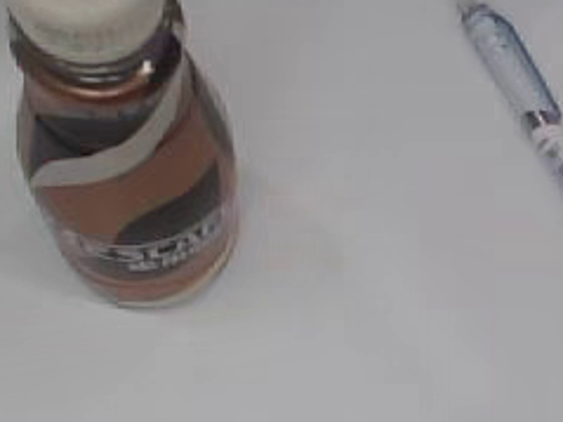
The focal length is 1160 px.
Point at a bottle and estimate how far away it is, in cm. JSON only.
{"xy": [123, 137], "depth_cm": 28.0}
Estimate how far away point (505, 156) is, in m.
0.415
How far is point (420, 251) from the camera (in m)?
0.403
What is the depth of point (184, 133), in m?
0.293
